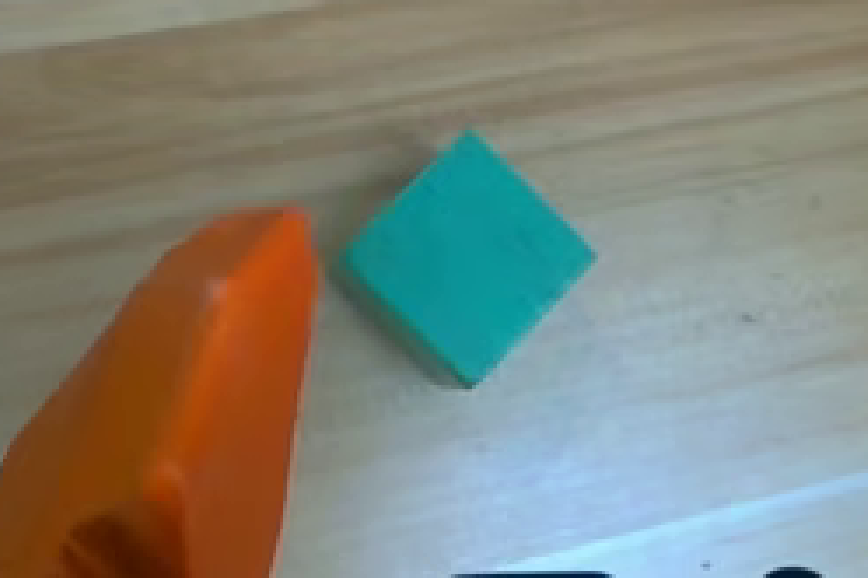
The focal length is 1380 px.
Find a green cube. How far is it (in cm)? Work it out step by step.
Position in the image: (467, 260)
Edges: (396, 332), (534, 193)
Size in pixels = √((534 - 396)² + (332 - 193)²) = 196 px
Real size ≈ 4.2 cm
Depth = focal length × real size / size in pixels = 1380 × 4.2 / 196 = 29.6 cm
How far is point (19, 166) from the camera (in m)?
0.311
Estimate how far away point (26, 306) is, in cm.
30.7
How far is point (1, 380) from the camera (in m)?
0.303
